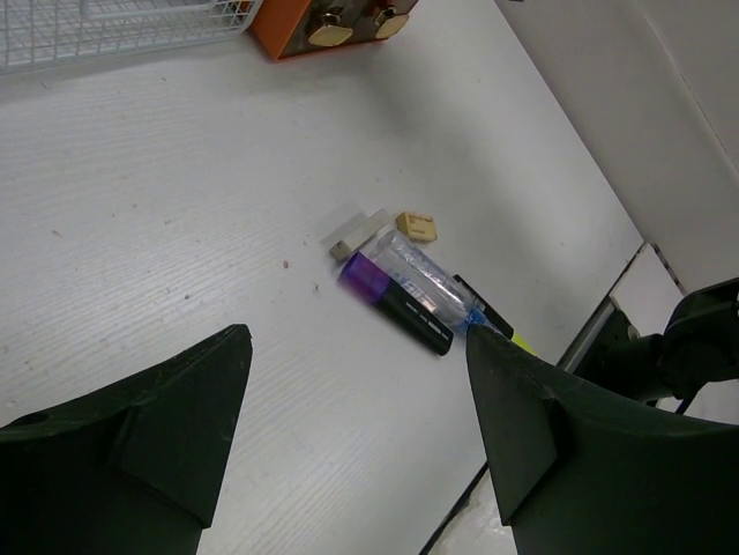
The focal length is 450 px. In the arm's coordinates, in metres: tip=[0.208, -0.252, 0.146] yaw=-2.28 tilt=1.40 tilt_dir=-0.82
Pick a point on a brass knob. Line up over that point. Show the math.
Brass knob: at (329, 34)
Where the gripper would land: (225, 409)
Offset right in the picture ≈ 0.026 m
Offset up in the picture ≈ 0.292 m
Picture right, in the arm's axes = (cos(yaw), sin(yaw)) = (cos(-2.28), sin(-2.28)) = (-0.651, -0.759)
Picture up, in the arm's axes = (-sin(yaw), cos(yaw)) = (0.759, -0.651)
Move = offset right × picture right + offset up × picture up = 0.026 × (-0.651, -0.759) + 0.292 × (0.759, -0.651) = (0.205, -0.210) m
Target = tip + move = (0.208, -0.252) + (0.205, -0.210) = (0.413, -0.462) m
Distance to move = √(0.205² + (-0.210)²) = 0.293 m
Lined up to begin with (within 0.02 m)? 0.293 ≥ 0.02, so no
